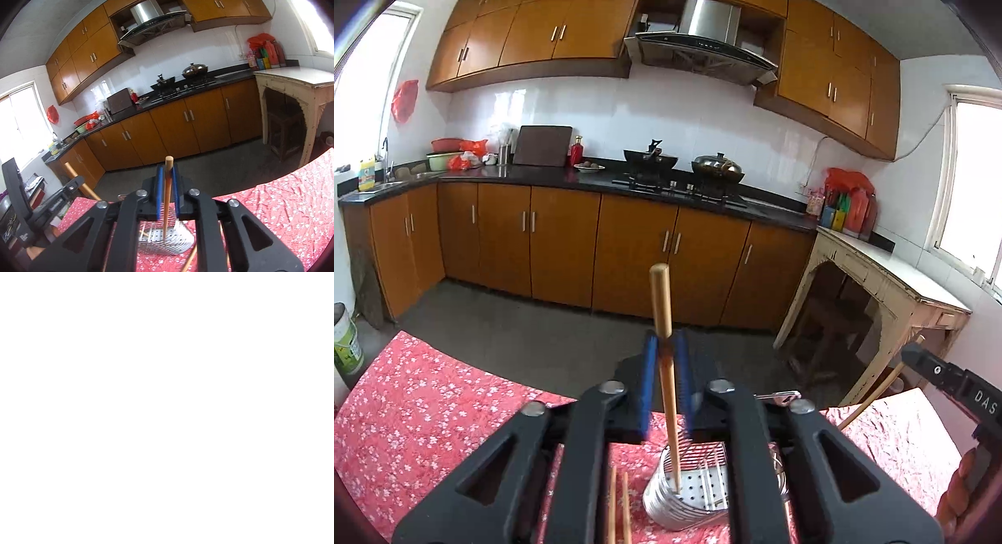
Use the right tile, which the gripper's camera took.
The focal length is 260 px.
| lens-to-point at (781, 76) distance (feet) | 3.4 |
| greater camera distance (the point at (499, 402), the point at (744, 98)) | point at (744, 98) |
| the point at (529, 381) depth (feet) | 3.0 |
